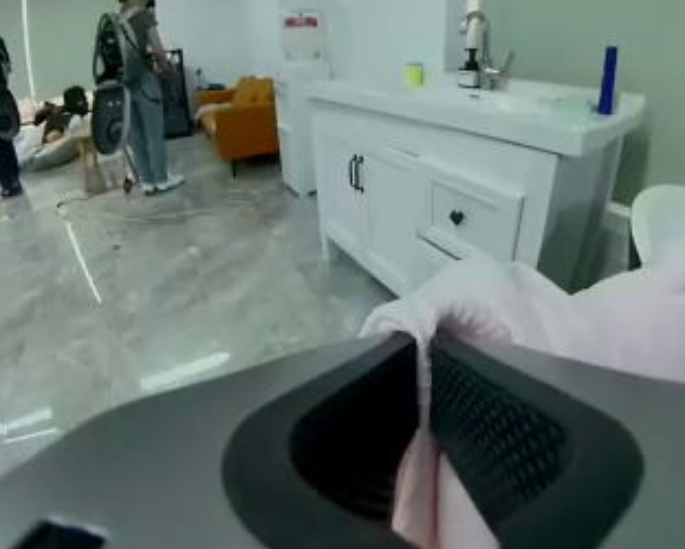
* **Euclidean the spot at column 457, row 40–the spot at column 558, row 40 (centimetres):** 43.4
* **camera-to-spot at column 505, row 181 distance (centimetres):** 55.7
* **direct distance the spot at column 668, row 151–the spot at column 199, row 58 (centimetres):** 517.4
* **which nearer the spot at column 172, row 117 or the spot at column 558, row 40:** spot at column 558, row 40
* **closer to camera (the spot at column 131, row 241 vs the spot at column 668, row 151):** spot at column 668, row 151
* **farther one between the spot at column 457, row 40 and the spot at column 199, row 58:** spot at column 199, row 58
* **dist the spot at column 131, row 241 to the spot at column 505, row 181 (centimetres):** 206.6
